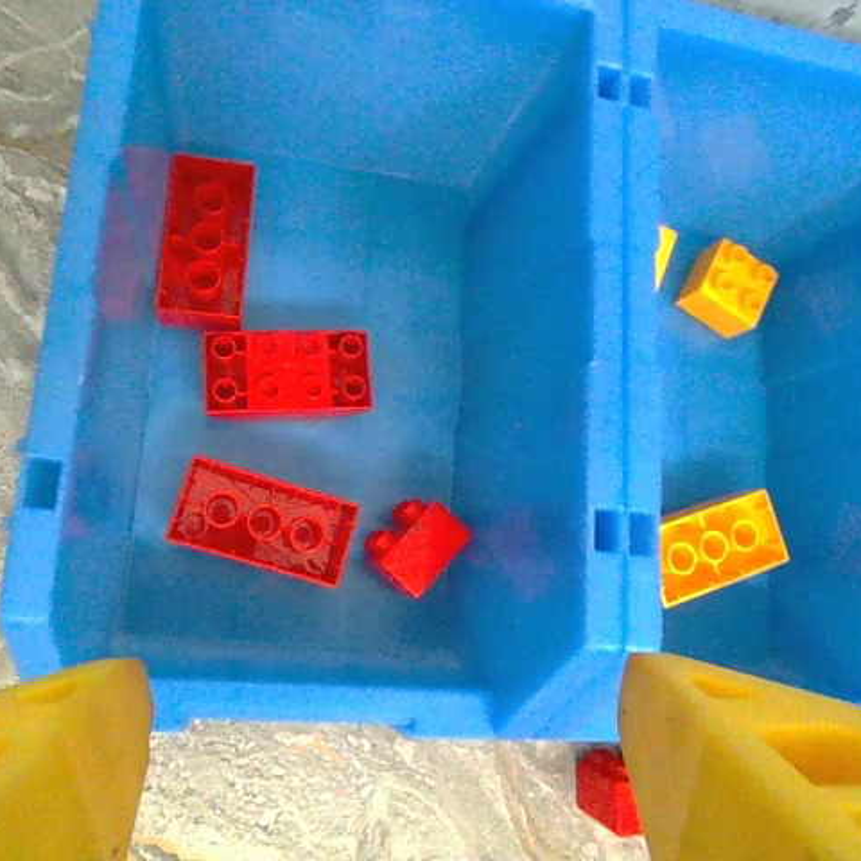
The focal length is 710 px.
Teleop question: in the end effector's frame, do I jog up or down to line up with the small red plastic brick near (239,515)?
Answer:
down
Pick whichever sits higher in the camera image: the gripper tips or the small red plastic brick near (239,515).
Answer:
the small red plastic brick near (239,515)
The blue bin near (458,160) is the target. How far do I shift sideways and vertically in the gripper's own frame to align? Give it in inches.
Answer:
1.3in right, then 1.9in up
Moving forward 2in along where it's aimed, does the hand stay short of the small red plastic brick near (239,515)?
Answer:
yes
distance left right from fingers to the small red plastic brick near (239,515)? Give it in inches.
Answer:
2.0in left
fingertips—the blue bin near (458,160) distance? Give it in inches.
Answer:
roughly 10.1in
